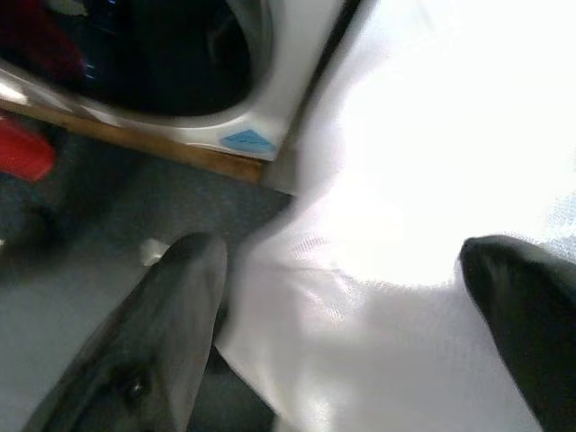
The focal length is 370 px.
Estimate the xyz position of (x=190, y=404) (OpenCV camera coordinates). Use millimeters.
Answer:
(-20, 39, 74)

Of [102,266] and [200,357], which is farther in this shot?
[102,266]

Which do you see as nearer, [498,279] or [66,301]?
[498,279]

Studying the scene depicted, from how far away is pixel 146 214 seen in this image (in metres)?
0.621

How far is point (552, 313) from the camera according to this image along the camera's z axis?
69 millimetres

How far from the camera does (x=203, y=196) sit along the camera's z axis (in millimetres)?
638

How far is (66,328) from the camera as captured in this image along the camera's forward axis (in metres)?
0.577

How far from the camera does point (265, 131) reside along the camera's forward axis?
22.65 inches

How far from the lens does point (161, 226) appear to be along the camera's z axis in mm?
622

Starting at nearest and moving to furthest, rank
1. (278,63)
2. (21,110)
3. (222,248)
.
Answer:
(222,248) → (278,63) → (21,110)

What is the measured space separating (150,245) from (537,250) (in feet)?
2.004

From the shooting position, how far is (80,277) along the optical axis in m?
0.591

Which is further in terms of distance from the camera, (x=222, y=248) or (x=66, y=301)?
(x=66, y=301)

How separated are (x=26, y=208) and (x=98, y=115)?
202 millimetres

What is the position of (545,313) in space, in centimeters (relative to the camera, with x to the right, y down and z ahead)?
(5.1, 2.0, 7.0)

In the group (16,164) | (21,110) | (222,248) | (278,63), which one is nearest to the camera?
(222,248)

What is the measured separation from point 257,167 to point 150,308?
2.230 feet

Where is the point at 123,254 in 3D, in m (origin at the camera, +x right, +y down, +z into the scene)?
(-0.275, 0.068, 0.606)

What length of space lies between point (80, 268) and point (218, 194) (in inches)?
10.07

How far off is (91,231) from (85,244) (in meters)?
0.022

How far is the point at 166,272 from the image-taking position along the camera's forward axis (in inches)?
2.84

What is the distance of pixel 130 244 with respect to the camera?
610 mm

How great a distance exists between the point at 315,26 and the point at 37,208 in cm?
54.7
